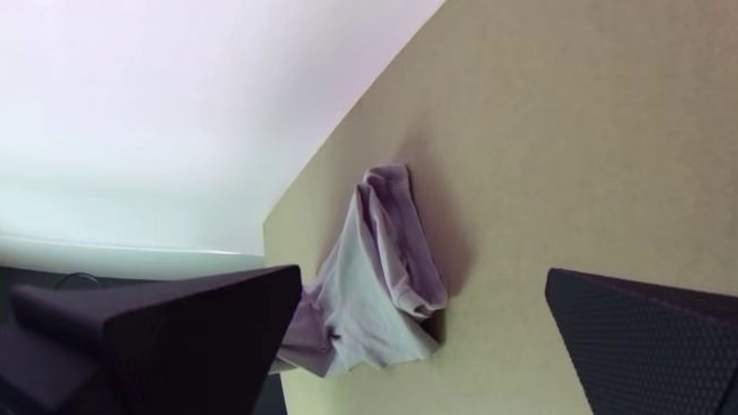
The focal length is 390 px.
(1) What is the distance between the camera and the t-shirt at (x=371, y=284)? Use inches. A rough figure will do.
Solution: about 18 inches
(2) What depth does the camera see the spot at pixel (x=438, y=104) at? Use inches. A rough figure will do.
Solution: about 15 inches
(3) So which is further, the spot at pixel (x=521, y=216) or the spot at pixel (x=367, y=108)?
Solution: the spot at pixel (x=367, y=108)
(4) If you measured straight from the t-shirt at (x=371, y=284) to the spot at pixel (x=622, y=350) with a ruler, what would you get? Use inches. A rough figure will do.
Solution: about 15 inches
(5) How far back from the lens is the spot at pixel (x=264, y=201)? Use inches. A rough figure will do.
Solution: about 37 inches
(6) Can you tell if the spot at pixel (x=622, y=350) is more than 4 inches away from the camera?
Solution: no
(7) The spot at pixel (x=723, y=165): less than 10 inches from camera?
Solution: yes
